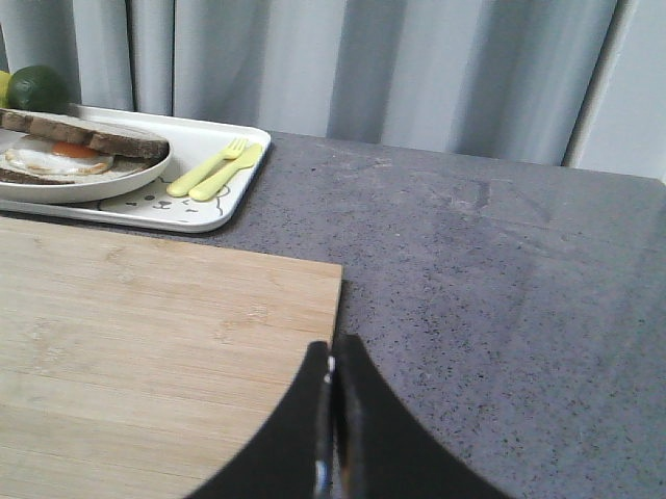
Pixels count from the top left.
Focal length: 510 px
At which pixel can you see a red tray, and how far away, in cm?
There isn't a red tray in this view.
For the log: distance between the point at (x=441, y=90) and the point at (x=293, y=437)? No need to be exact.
About 68 centimetres
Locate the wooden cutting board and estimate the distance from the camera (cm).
(x=145, y=342), 32 centimetres
